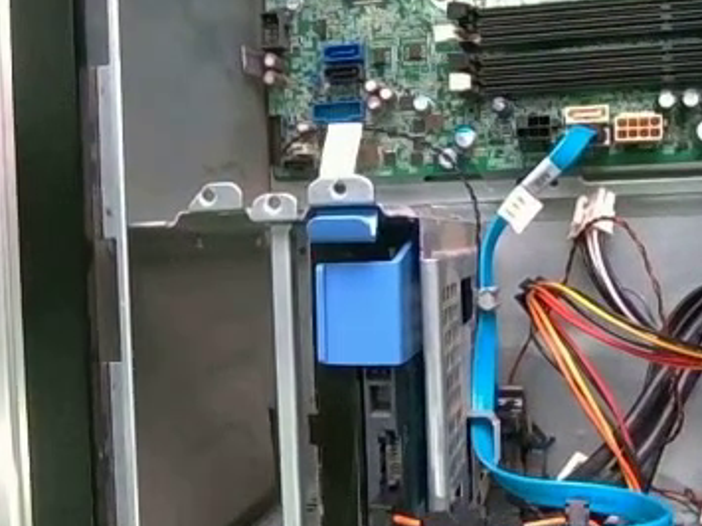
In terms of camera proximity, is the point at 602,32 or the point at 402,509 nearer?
the point at 402,509

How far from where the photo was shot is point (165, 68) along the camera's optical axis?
0.28 metres

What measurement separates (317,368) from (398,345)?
0.95 inches

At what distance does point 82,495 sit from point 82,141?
9.0 cm

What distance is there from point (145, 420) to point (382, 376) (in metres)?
0.09

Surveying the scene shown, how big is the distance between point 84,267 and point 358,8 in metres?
0.19

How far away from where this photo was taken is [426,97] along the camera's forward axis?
1.073ft

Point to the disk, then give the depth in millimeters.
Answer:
[384,453], 204 millimeters

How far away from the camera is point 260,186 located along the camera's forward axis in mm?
352

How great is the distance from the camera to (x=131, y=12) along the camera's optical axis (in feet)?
0.86

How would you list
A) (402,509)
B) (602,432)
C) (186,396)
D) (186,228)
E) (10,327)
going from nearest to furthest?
1. (402,509)
2. (186,228)
3. (602,432)
4. (186,396)
5. (10,327)

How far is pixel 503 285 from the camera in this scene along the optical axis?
1.102 ft

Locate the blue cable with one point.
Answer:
(487, 354)

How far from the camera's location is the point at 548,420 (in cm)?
33.7

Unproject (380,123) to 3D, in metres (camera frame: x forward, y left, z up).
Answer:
(0.339, -0.013, 0.060)

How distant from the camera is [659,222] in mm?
317

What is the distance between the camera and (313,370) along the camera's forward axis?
0.21m

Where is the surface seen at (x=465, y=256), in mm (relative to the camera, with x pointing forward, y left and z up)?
(251, -37, 2)

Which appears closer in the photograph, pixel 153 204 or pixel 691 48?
pixel 153 204
